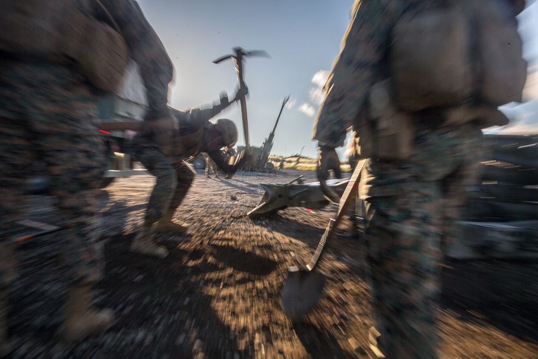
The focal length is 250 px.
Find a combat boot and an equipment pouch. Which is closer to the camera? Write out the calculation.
Combat boot: at (83, 316), depth ≈ 95.4 cm
Equipment pouch: at (95, 49), depth ≈ 86.2 cm
Compare the depths: 86.2 < 95.4
Answer: equipment pouch
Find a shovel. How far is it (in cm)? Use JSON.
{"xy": [307, 277], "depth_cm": 127.3}
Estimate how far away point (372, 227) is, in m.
0.87
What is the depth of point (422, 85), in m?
0.73
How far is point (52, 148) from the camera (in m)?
0.84
